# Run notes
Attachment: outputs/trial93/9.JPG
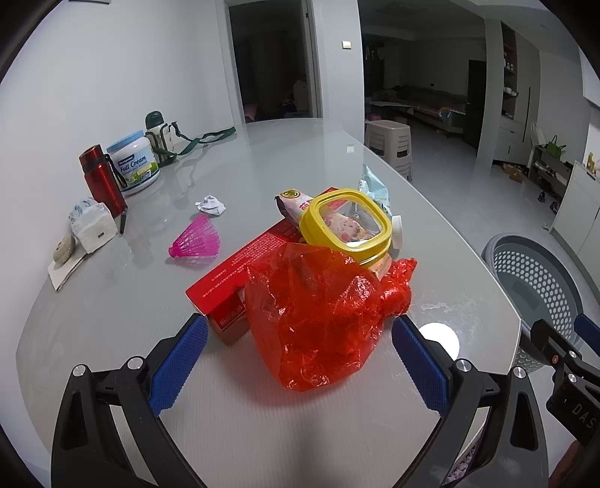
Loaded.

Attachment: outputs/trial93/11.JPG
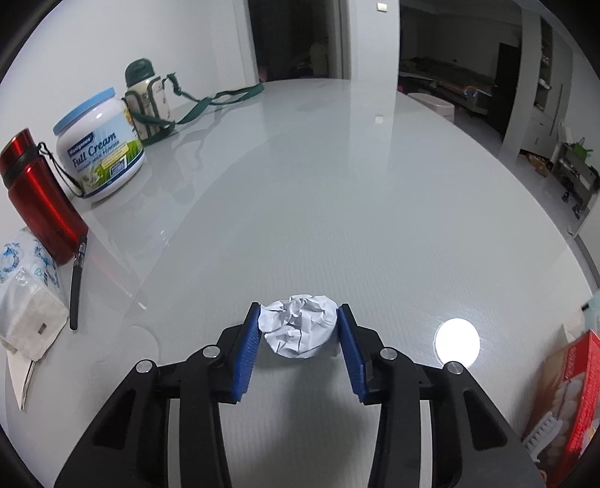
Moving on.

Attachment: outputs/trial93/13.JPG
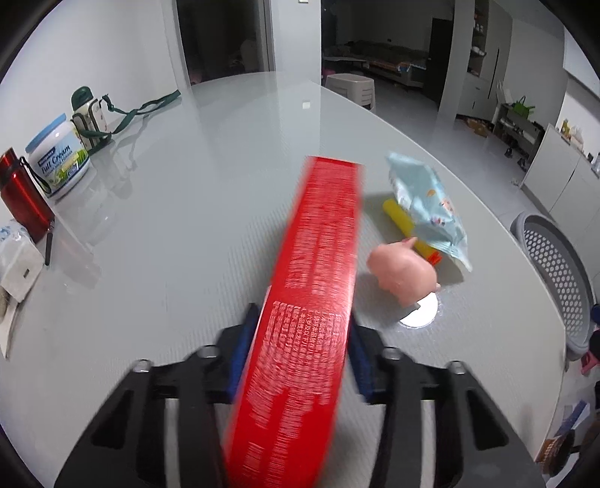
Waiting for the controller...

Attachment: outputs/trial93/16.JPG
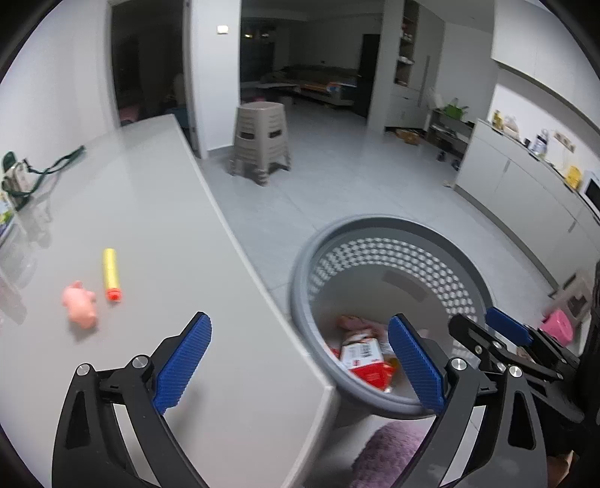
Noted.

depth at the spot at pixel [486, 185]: 157 centimeters.
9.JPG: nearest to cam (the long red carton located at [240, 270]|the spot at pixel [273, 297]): The spot at pixel [273, 297].
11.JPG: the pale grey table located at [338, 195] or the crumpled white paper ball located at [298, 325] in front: The crumpled white paper ball.
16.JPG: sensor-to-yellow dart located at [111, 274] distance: 17 centimeters.
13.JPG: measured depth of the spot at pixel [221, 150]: 28 centimeters.
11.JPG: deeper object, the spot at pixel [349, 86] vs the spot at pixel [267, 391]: The spot at pixel [349, 86].
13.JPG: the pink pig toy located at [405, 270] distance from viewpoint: 13 centimeters.
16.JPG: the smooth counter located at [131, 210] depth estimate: 26 centimeters.
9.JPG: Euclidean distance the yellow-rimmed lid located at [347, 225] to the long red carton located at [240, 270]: 10 centimeters.
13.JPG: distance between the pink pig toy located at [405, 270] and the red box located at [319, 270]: 6 centimeters.
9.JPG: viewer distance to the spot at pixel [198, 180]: 49 centimeters.
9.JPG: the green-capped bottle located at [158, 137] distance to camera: 58 centimeters.
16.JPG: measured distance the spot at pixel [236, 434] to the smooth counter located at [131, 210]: 30 centimeters.
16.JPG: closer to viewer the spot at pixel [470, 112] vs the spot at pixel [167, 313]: The spot at pixel [167, 313].
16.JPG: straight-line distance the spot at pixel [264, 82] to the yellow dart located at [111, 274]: 690 centimeters.
